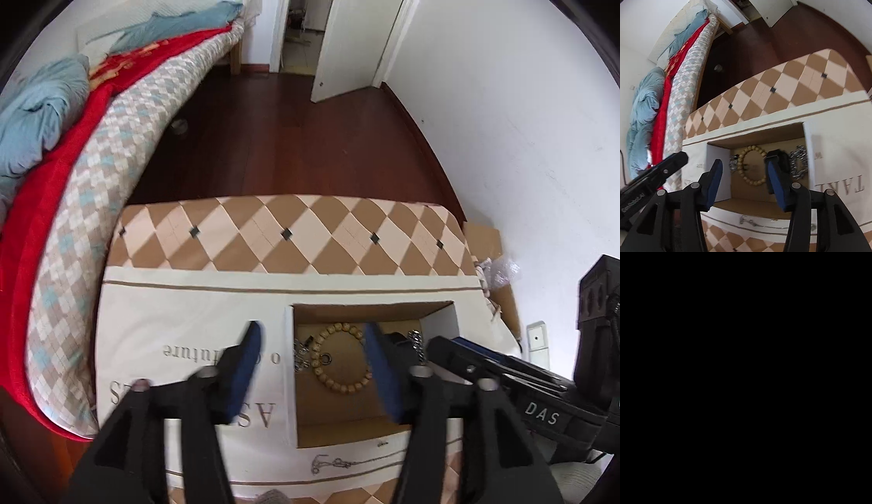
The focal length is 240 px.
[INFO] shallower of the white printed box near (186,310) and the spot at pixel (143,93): white printed box near (186,310)
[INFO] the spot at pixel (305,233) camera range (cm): 30.4
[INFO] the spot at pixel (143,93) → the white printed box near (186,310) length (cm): 60.4
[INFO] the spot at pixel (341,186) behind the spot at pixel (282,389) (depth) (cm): 74.4
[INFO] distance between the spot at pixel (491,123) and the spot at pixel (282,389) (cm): 116.7
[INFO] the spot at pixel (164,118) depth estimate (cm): 43.1
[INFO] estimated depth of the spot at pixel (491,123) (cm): 66.3
